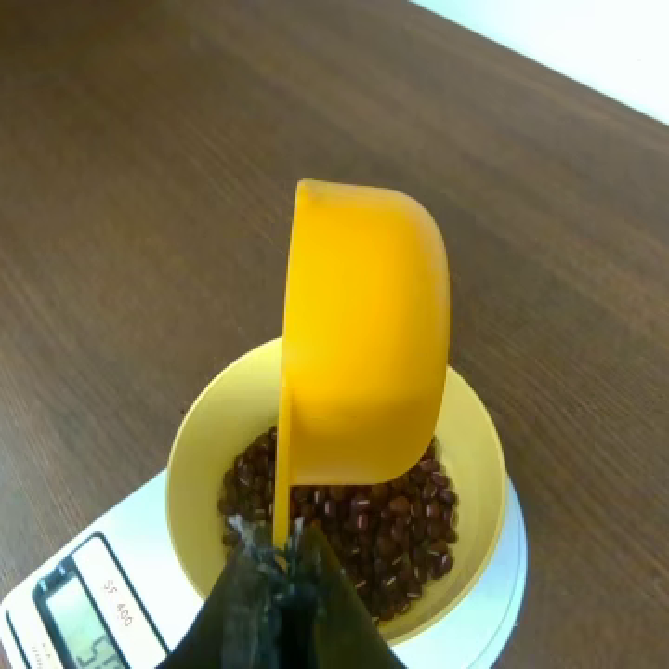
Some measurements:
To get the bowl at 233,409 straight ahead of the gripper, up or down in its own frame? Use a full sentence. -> To aim directly at the bowl at 233,409, the end effector must shift, in its own frame, down.
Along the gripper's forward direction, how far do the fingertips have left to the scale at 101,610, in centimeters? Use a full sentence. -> The forward offset of the scale at 101,610 from the gripper's fingertips along the approach axis is 11.4 centimeters.
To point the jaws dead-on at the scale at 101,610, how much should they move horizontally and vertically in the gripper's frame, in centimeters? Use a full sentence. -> Aligning the claw with the scale at 101,610 in the gripper frame takes 8.4 centimeters to the left and 14.6 centimeters down.
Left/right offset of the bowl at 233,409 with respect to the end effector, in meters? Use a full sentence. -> The lateral shift required before the jaws line up with the bowl at 233,409 is 0.025 meters to the left.
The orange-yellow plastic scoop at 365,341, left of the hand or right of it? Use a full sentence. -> With the gripper as reference, the orange-yellow plastic scoop at 365,341 sits to the right.
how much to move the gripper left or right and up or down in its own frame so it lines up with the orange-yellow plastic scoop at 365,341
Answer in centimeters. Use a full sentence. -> Aligning the claw with the orange-yellow plastic scoop at 365,341 in the gripper frame takes 1.2 centimeters to the right and 2.8 centimeters up.
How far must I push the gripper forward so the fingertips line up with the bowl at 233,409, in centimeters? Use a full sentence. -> The fingertips would draw level with the bowl at 233,409 after a forward move of 14.0 centimeters.
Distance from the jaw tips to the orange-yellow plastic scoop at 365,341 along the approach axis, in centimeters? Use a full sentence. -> In the pointing direction, the distance still to close between the jaws and the orange-yellow plastic scoop at 365,341 is 2.0 centimeters.
